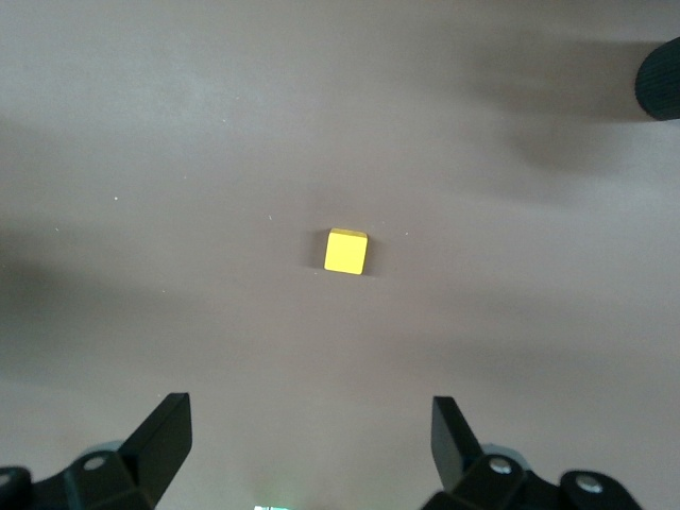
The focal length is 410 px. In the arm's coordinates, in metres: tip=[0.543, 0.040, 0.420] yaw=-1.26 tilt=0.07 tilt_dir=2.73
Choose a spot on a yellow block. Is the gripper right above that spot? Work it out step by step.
Yellow block: pixel (345, 252)
Where the gripper would land: (344, 255)
Gap right in the picture ≈ 0.001 m
Gap up in the picture ≈ 0.004 m
Picture right, in the arm's axes = (cos(yaw), sin(yaw)) = (cos(-1.26), sin(-1.26)) = (0.306, -0.952)
Picture up, in the arm's axes = (-sin(yaw), cos(yaw)) = (0.952, 0.306)
Move = gap right × picture right + gap up × picture up = 0.001 × (0.306, -0.952) + 0.004 × (0.952, 0.306) = (0.004, 0.000) m
Target = tip + move = (0.543, 0.040) + (0.004, 0.000) = (0.547, 0.040) m
Distance to move = √(0.004² + 0.000²) = 0.004 m
Lined up (within 0.02 m)? 0.004 < 0.02, so yes
